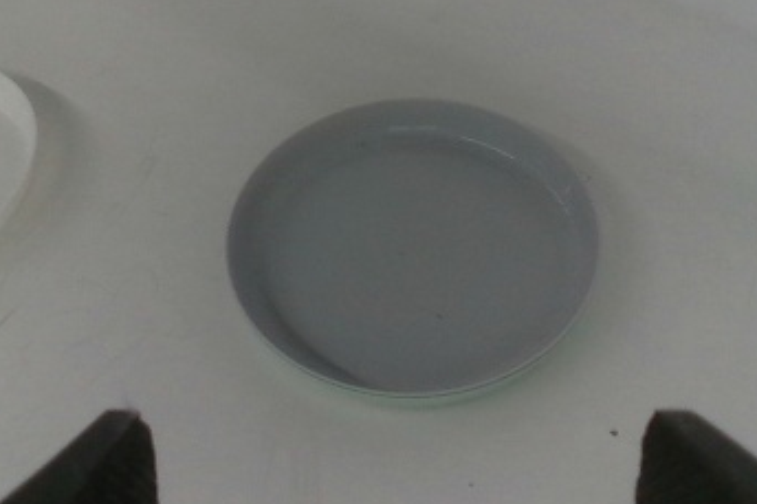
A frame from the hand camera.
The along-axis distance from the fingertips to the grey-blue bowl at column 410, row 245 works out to 0.373 metres.
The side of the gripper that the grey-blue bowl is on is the right.
